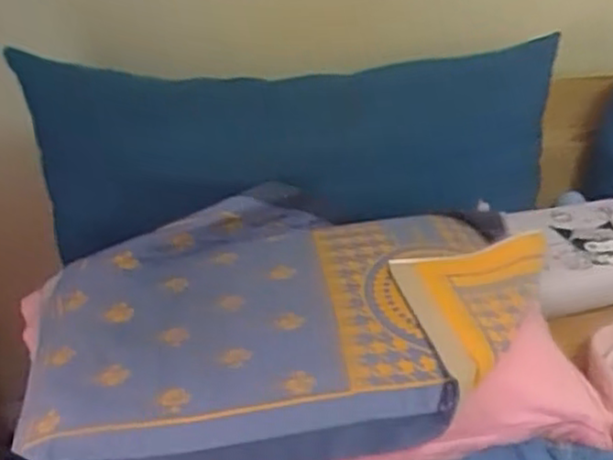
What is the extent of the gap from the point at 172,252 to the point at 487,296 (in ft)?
1.436

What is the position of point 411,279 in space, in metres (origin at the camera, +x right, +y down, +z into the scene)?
(0.140, 0.065, 0.921)

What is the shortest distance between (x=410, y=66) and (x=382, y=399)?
57.6 cm

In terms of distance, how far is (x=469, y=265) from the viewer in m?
0.933

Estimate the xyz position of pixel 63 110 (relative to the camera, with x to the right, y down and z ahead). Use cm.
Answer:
(-37.5, -18.5, 109.9)

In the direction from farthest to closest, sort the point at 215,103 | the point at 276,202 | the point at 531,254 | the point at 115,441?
the point at 215,103 → the point at 276,202 → the point at 531,254 → the point at 115,441

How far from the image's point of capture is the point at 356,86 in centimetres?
111.0

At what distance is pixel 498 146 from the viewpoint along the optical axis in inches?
49.04

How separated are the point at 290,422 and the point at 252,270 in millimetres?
244

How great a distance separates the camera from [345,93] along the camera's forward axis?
112.6 cm

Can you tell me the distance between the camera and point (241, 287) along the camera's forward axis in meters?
0.938

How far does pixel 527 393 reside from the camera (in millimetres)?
798

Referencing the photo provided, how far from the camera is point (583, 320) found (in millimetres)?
1027

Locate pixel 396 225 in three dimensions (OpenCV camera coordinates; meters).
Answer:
(0.135, -0.006, 1.044)

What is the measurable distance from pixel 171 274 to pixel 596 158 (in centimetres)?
87.9

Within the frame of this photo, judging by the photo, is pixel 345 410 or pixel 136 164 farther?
pixel 136 164

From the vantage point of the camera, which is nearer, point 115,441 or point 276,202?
point 115,441

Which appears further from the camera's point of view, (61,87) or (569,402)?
(61,87)

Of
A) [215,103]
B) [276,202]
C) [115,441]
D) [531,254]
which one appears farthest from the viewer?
[215,103]

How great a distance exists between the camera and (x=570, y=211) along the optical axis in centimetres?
121.5

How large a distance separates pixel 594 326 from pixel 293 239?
0.469 meters

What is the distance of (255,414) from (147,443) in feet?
0.389

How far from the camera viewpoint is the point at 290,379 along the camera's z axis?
806mm
